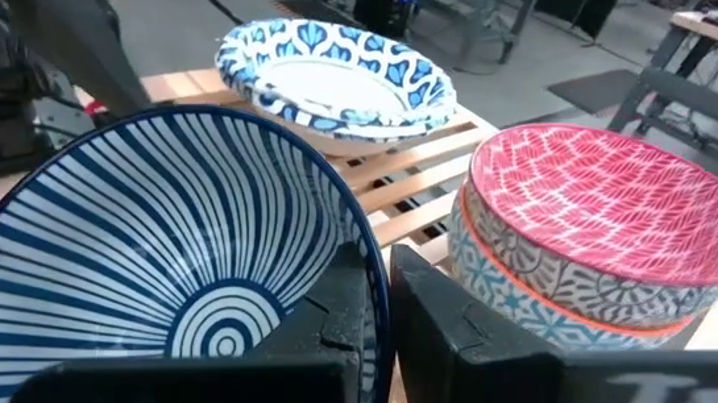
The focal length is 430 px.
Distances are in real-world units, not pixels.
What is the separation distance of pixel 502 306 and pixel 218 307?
0.122 metres

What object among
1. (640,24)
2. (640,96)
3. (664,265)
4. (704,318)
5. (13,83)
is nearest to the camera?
(664,265)

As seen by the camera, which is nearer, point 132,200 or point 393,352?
point 393,352

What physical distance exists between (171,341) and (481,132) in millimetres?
333

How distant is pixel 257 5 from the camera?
3.223 meters

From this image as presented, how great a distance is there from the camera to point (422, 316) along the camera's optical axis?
0.076 meters

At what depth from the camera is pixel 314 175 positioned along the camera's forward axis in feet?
0.403

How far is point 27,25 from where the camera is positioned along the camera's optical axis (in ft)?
0.463

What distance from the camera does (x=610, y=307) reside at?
0.166 metres

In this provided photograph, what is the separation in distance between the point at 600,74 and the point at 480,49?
1051 mm

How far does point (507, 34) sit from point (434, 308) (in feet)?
12.051

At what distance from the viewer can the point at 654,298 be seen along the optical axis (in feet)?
0.519

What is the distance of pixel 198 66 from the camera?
234.3 centimetres

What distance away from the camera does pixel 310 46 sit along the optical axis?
391 mm

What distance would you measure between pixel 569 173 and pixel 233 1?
3.468 meters

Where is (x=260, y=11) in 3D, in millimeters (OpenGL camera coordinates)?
(-736, 1416, -3155)

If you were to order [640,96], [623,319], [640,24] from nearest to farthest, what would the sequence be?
[623,319]
[640,96]
[640,24]

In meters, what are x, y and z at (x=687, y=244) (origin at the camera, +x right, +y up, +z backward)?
(0.160, -0.021, -0.214)

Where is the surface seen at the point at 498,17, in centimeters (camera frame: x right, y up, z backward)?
(107.5, 141.8, -332.9)

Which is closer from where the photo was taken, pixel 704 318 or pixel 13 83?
pixel 704 318

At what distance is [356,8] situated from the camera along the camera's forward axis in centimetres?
338.4

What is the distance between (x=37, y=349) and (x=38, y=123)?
18.19 inches

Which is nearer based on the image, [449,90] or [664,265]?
[664,265]
